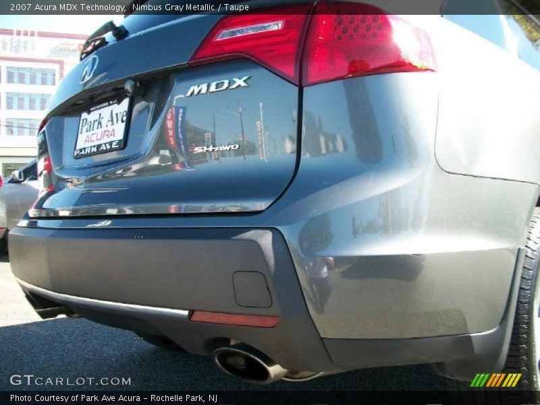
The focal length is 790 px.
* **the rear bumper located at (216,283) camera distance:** 7 ft
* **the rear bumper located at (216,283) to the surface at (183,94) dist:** 2 ft
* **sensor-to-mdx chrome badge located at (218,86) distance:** 7 ft
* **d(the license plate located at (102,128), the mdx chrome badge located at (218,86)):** 2 ft
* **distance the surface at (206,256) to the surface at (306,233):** 1 ft
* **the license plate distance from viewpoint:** 8 ft
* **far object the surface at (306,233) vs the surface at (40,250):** the surface at (40,250)
